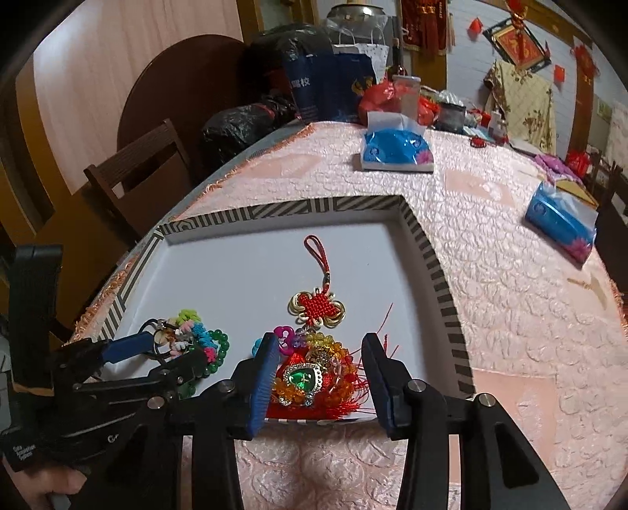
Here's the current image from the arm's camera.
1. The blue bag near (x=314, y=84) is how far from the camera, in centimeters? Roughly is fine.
The blue bag near (x=314, y=84) sits about 60 cm away.
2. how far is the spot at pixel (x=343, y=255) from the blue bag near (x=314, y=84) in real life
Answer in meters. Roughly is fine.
About 0.70 m apart.
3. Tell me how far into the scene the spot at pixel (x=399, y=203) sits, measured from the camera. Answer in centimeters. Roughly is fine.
It's roughly 26 cm from the lens.
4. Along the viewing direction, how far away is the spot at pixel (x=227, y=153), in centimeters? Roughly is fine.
70 cm or so.
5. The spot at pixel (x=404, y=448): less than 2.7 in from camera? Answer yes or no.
no
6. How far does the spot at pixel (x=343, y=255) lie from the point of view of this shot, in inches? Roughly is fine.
I'd estimate 10 in.
